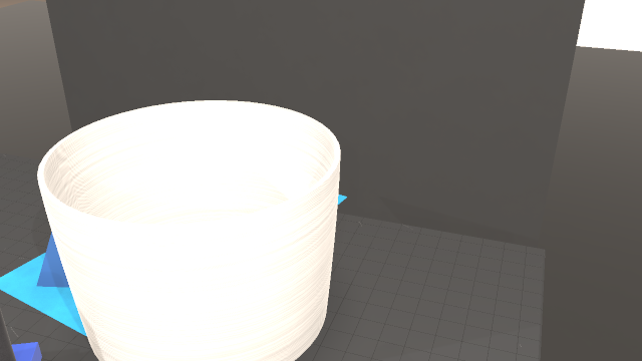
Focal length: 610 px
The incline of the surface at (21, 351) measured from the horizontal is 0 deg.
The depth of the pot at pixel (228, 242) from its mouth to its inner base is 15 cm.
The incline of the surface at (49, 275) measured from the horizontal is 90 deg.
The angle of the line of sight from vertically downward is 63 deg.
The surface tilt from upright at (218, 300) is 3 deg.
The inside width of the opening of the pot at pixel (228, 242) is 23 cm.
